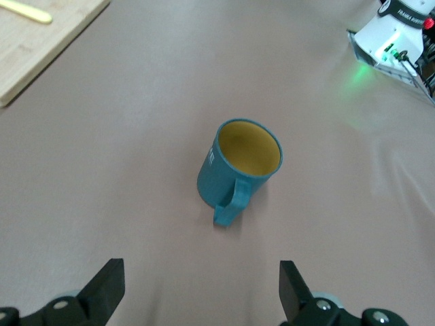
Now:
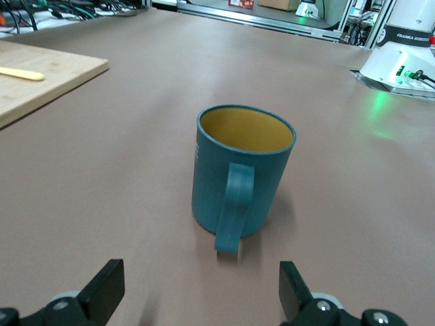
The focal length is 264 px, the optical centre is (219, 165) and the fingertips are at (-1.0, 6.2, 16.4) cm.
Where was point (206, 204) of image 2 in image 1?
[211, 191]
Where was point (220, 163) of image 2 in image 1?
[229, 175]
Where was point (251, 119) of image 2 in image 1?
[254, 134]
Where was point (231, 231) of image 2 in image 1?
[228, 217]
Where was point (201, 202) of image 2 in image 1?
[207, 188]
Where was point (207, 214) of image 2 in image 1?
[210, 196]
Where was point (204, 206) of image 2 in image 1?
[209, 192]
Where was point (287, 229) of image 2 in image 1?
[261, 208]
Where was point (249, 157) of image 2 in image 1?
[249, 178]
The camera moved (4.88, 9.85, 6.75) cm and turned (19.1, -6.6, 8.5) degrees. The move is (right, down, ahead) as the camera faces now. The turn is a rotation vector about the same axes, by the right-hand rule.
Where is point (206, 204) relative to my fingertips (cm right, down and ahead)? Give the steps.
In image 1: (211, 191)
Lens distortion: small
Corrected for the turn = (211, 191) rotated by (-19.1, 6.6, -8.5) degrees = (254, 285)
Parallax in y = 285 - 204 = 81 px
Pixels from centre = 285 - 165 = 120 px
Depth = (focal length × move down - pixels from centre × move ahead) / parallax = (264 × 9.85 - 120 × 6.75) / 81 = (2600.4 - 810) / 81 = 1790.4 / 81 = 22.1 cm
Right of the camera = (x - centre x) × depth / focal length = (206 - 219) × 22.1 / 264 = -1.1 cm
Down from the camera = (y - centre y) × depth / focal length = (204 - 165) × 22.1 / 264 = 3.3 cm
Offset = (right, down, depth) - fingertips = (-1.1, 3.3, 22.1) - (-1.0, 6.2, 16.4) = (-0.1, -2.9, 5.7) cm
Between the fingers? no
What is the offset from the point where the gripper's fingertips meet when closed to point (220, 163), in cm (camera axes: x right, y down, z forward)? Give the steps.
In image 1: (229, 175)
Lens distortion: small
Corrected for the turn = (229, 175) rotated by (-19.1, 6.6, -8.5) degrees = (270, 264)
Parallax in y = 264 - 163 = 101 px
Pixels from centre = 264 - 165 = 99 px
Depth = (focal length × move down - pixels from centre × move ahead) / parallax = (264 × 9.85 - 99 × 6.75) / 101 = (2600.4 - 668.25) / 101 = 1932.15 / 101 = 19.1 cm
Right of the camera = (x - centre x) × depth / focal length = (220 - 219) × 19.1 / 264 = 0.1 cm
Down from the camera = (y - centre y) × depth / focal length = (163 - 165) × 19.1 / 264 = -0.1 cm
Offset = (right, down, depth) - fingertips = (0.1, -0.1, 19.1) - (-1.0, 6.2, 16.4) = (1.1, -6.3, 2.7) cm
Between the fingers? no
